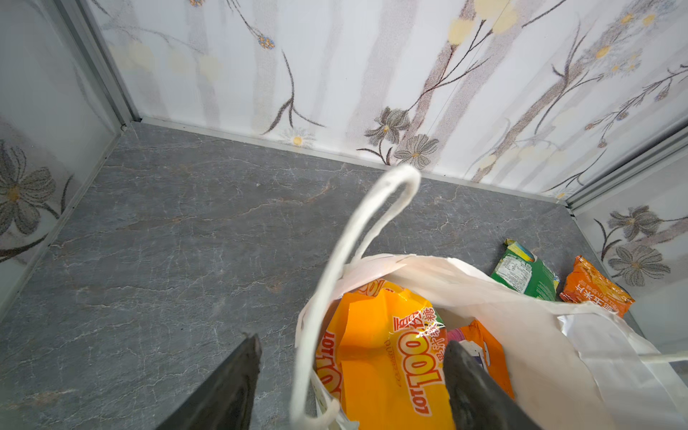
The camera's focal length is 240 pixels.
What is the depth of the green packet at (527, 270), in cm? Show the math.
Real size ≈ 14.0 cm
Edge pixels: (500, 259), (558, 283)
Apparent size = √((558 - 500)² + (283 - 259)²) = 63 px
Depth = focal length × real size / apparent size = 240 × 14.0 / 63 = 53.3 cm
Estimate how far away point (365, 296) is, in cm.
19.3
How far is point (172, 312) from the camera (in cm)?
30.9
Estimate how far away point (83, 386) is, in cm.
25.4
